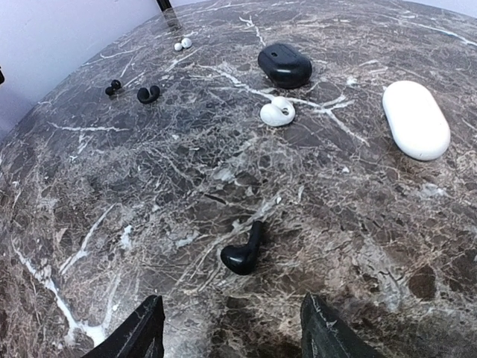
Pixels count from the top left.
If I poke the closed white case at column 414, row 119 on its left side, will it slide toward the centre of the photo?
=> no
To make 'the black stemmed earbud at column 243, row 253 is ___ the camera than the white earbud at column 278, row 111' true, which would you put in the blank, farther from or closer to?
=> closer to
